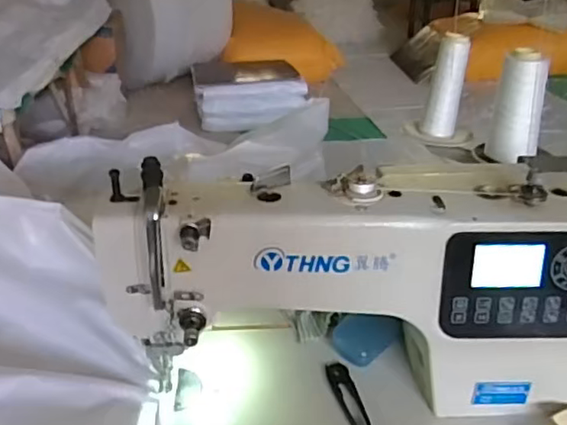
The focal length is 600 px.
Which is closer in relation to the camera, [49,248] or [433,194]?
[433,194]

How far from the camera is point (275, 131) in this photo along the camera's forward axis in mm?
2198

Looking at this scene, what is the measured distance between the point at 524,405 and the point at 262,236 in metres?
0.326

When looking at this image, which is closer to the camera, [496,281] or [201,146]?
[496,281]

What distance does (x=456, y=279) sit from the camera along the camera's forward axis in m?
0.534

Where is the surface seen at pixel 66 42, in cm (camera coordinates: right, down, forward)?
(-94.1, -73.8, 258.6)

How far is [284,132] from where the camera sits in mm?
2207

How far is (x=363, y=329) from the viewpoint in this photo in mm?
703

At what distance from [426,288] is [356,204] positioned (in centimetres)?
9.9

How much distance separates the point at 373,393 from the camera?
2.088 ft

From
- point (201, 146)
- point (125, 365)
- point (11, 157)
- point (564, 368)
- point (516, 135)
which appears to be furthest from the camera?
point (201, 146)

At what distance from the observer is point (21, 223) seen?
711 millimetres

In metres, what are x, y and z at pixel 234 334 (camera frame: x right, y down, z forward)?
(-0.058, 0.145, 0.725)

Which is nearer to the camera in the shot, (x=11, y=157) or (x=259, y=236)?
(x=259, y=236)

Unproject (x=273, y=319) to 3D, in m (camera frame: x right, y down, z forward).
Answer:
(-0.012, 0.131, 0.747)

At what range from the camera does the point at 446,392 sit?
1.986 ft

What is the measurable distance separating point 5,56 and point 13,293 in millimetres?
1915

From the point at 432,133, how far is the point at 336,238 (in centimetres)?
55.9

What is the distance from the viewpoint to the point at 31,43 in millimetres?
2406

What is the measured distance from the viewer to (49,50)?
2.459m

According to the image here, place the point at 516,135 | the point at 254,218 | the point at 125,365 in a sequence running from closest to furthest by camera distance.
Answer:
the point at 254,218, the point at 125,365, the point at 516,135

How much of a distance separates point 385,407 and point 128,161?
1.903 meters

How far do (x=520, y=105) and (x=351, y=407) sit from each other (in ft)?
1.748
